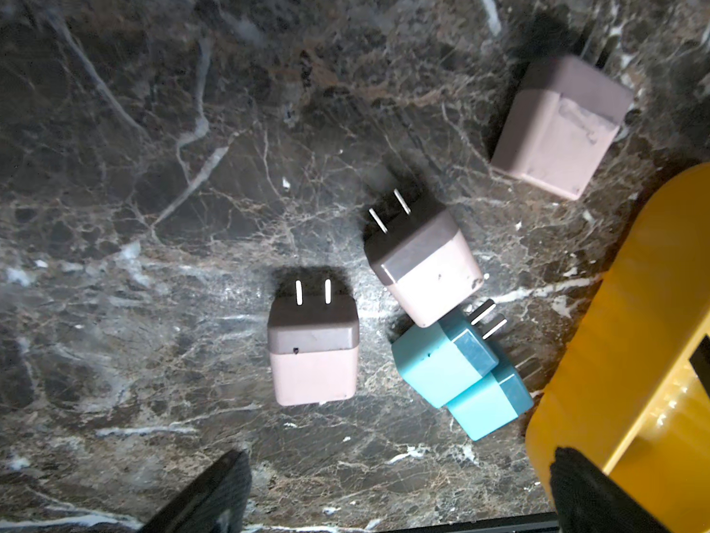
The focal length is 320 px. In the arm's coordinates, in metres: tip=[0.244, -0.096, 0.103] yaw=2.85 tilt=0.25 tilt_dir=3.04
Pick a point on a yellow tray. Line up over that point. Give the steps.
Yellow tray: pixel (625, 406)
Going straight down, the gripper lands at: (357, 310)
Gap right in the picture: about 0.125 m
Gap up in the picture: about -0.036 m
Picture right, in the arm's axes = (cos(yaw), sin(yaw)) = (cos(2.85), sin(2.85)) = (-0.958, 0.287)
Picture up, in the arm's axes = (-sin(yaw), cos(yaw)) = (-0.287, -0.958)
Move = gap right * picture right + gap up * picture up = 0.125 * (-0.958, 0.287) + (-0.036) * (-0.287, -0.958) = (-0.109, 0.070) m
Target = tip + move = (0.244, -0.096) + (-0.109, 0.070) = (0.135, -0.026) m
Distance to move = sqrt((-0.109)^2 + 0.070^2) = 0.130 m
Lined up already (within 0.02 m)? 0.130 >= 0.02, so no
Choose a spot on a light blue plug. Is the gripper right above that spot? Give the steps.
Light blue plug: pixel (494, 401)
Going straight down, the gripper lands at: (357, 310)
Gap right in the picture: about 0.073 m
Gap up in the picture: about -0.050 m
Picture right, in the arm's axes = (cos(yaw), sin(yaw)) = (cos(2.85), sin(2.85)) = (-0.958, 0.287)
Picture up, in the arm's axes = (-sin(yaw), cos(yaw)) = (-0.287, -0.958)
Move = gap right * picture right + gap up * picture up = 0.073 * (-0.958, 0.287) + (-0.050) * (-0.287, -0.958) = (-0.056, 0.069) m
Target = tip + move = (0.244, -0.096) + (-0.056, 0.069) = (0.188, -0.027) m
Distance to move = sqrt((-0.056)^2 + 0.069^2) = 0.089 m
Lined up (within 0.02 m)? 0.089 >= 0.02, so no
